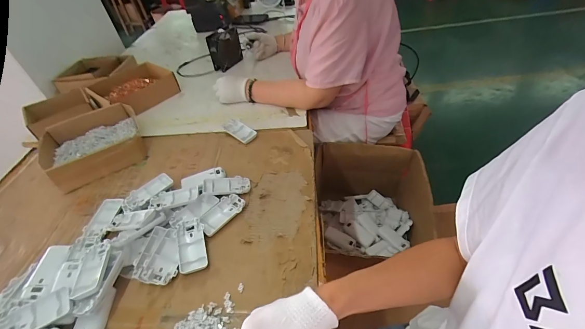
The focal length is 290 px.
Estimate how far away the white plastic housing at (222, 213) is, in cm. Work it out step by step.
Opposite edges: (204, 232), (243, 199)
Actual span: about 10.0 cm
Span in the image = sqrt((243 - 204)^2 + (232 - 199)^2) = 51 px
Depth = focal length * actual span / span in the image = 290 * 10.0 / 51 = 56.9 cm
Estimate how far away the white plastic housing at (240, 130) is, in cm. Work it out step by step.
Opposite edges: (226, 122), (252, 140)
Actual span: about 8.3 cm
Span in the image = sqrt((252 - 226)^2 + (140 - 122)^2) = 32 px
Depth = focal length * actual span / span in the image = 290 * 8.3 / 32 = 75.2 cm
